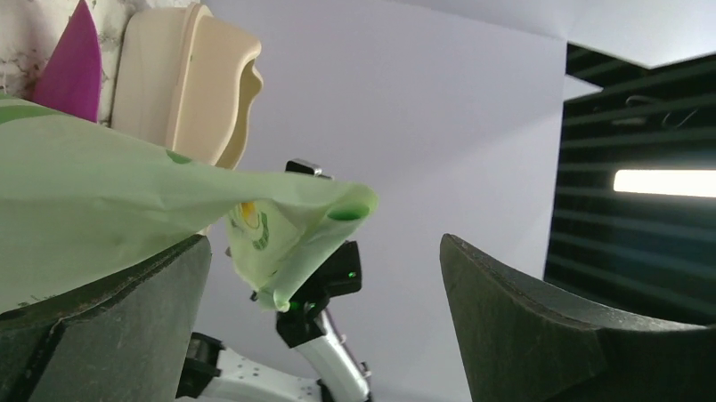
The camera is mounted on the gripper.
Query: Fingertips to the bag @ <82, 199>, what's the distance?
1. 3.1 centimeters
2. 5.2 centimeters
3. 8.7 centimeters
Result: 3
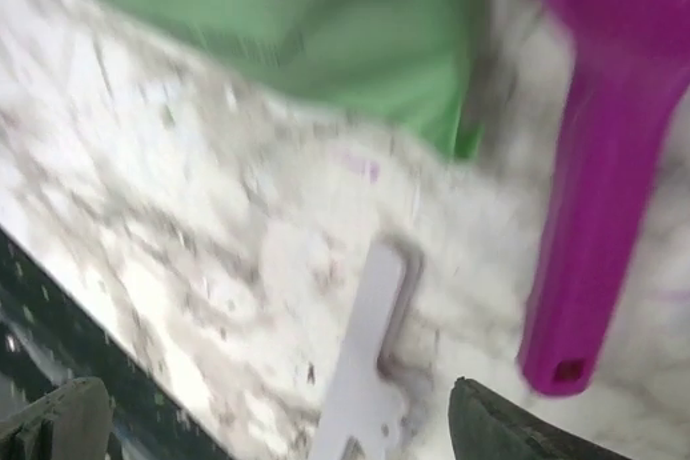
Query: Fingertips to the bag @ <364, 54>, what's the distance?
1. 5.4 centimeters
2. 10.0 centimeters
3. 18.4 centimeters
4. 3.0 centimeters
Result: 2
